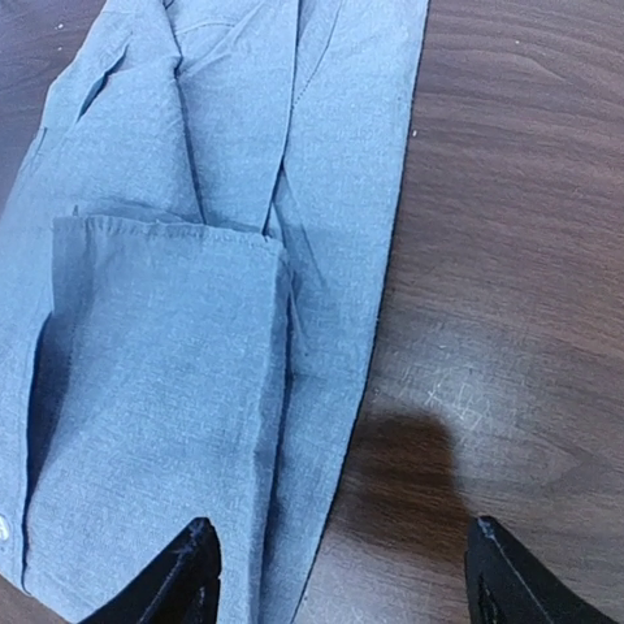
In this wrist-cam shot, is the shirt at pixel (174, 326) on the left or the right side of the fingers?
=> left
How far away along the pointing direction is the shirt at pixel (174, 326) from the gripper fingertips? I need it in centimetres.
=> 9.1 centimetres
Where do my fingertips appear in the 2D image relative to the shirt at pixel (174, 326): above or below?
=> below
